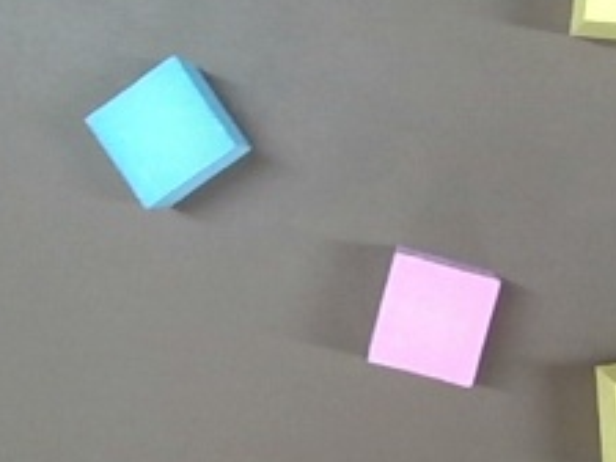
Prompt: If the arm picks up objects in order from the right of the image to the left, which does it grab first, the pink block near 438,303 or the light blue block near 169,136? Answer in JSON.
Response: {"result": "the pink block"}

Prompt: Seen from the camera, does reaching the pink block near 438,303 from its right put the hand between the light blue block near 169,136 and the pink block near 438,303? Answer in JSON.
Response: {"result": "no"}

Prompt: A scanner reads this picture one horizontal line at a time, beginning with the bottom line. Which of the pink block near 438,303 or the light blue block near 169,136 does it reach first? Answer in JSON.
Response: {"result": "the pink block"}

